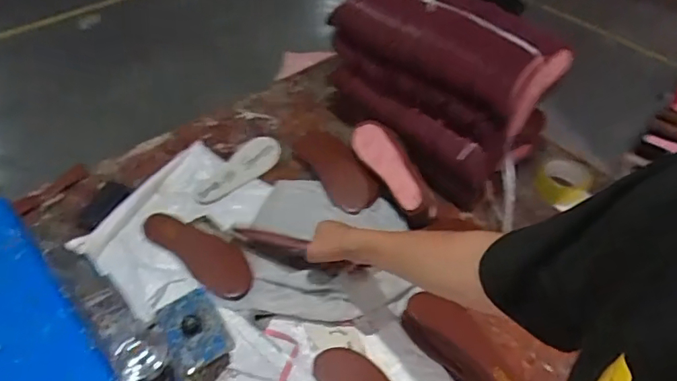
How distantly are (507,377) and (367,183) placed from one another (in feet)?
1.423

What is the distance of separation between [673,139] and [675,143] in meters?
0.031

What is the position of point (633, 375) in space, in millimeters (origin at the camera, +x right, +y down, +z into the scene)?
(147, 92, 259)

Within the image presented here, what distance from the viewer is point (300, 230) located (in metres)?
0.983

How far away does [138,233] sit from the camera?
35.73 inches

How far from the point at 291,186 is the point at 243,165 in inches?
4.80

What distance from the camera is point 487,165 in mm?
968

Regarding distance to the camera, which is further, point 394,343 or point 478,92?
point 478,92

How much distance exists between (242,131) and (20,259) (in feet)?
2.312

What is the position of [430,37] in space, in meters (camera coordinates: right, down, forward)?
(0.166, -0.277, 0.943)

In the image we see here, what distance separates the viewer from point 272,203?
98.6 cm

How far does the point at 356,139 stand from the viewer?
3.454ft

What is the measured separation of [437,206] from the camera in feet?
3.190

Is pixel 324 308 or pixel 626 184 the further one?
pixel 324 308

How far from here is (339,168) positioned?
3.483 feet

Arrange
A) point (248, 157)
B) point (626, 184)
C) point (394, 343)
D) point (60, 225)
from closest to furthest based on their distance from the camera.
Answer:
1. point (626, 184)
2. point (394, 343)
3. point (60, 225)
4. point (248, 157)

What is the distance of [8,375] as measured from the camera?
407 millimetres

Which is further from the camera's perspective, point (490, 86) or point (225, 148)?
point (225, 148)

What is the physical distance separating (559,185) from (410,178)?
0.316 meters

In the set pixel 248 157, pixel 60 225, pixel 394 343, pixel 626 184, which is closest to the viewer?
pixel 626 184

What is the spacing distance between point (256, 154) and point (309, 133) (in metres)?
0.132

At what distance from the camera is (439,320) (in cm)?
83.2

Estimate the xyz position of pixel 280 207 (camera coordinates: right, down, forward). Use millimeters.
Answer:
(-109, 33, 986)
